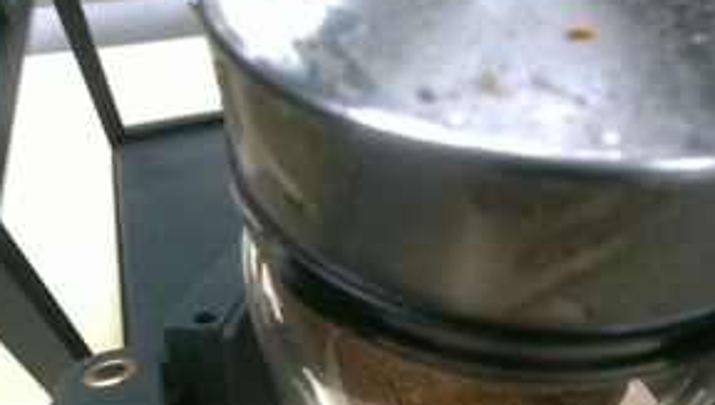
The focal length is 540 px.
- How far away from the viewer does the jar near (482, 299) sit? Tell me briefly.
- Maybe 5.0 centimeters.
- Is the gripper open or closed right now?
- I can't tell from this view.
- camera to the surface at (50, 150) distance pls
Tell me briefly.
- 35.9 centimeters from the camera.
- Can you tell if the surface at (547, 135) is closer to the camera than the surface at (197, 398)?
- yes
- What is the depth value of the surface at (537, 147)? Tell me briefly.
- Roughly 4.2 centimeters from the viewpoint.
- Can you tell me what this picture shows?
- It's a blurry close-up of a clear container with a shiny metal lid and something brown inside, next to black parts and a dark frame with a pale surface behind.
